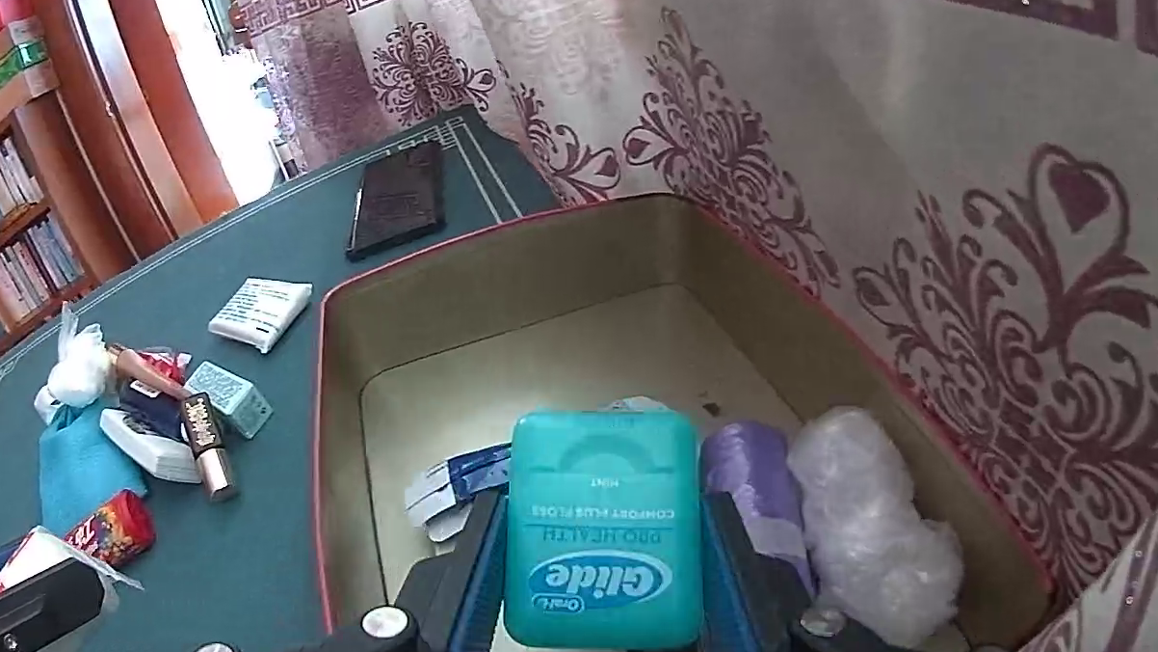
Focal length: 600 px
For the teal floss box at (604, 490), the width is 37 mm.
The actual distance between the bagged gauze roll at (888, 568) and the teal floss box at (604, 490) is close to 95 mm.
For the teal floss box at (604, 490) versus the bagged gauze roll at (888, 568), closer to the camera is the teal floss box.
